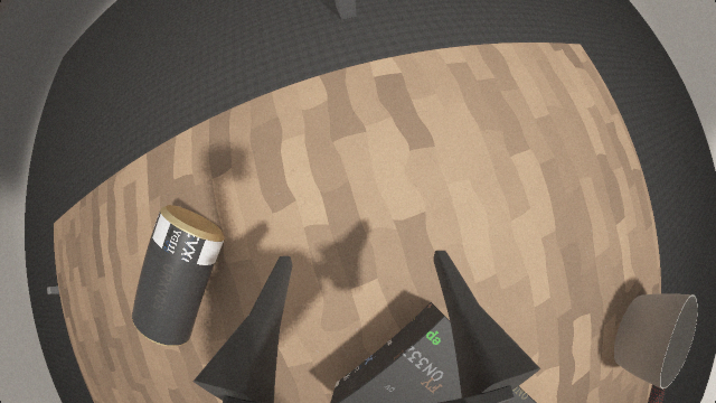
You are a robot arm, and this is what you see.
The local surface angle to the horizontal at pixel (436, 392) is 0°.
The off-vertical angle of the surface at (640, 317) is 6°.
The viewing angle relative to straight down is 10°.
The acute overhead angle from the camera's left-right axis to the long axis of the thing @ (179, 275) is 65°.
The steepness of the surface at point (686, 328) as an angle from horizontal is 89°.
